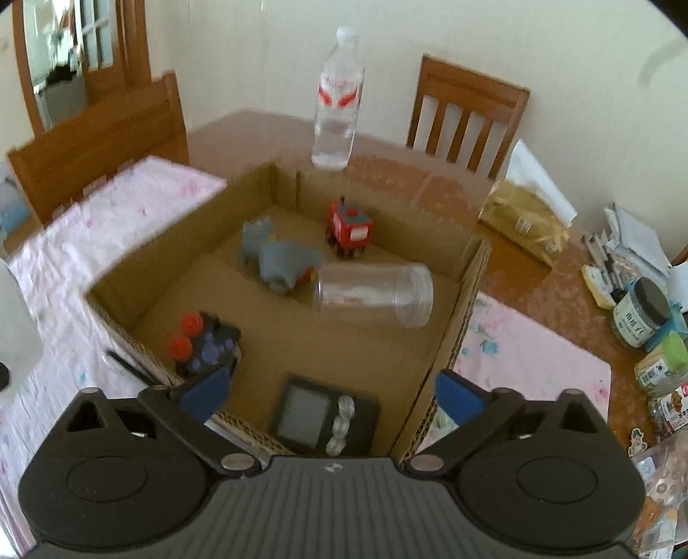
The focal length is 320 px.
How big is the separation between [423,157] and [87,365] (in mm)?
588

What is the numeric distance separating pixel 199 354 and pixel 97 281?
102mm

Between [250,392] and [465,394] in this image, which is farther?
[250,392]

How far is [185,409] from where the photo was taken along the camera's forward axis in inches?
3.59

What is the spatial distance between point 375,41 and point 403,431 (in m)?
1.24

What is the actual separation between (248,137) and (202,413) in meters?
0.56

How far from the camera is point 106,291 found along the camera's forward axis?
0.684ft

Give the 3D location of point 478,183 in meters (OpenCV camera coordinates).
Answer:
(0.250, -0.195, 0.493)

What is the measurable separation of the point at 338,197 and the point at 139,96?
19.96 inches

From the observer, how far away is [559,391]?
0.25 meters

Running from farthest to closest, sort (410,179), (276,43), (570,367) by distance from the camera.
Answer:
1. (276,43)
2. (410,179)
3. (570,367)

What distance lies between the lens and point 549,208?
338 millimetres

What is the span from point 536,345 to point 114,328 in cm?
37.7

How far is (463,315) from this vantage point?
21.5cm

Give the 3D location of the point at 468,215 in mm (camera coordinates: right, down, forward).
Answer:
(193, -115, 423)

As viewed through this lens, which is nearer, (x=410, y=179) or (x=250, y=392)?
(x=250, y=392)

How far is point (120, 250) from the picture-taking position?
318mm

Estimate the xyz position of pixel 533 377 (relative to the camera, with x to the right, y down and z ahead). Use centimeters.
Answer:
(19.5, 8.0, 26.2)

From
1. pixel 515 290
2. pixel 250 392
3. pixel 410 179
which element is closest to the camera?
pixel 250 392

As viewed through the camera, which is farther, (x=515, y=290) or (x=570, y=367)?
(x=515, y=290)

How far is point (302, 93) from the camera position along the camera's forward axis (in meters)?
1.18

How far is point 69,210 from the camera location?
36.8 cm

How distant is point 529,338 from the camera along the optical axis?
0.955 feet
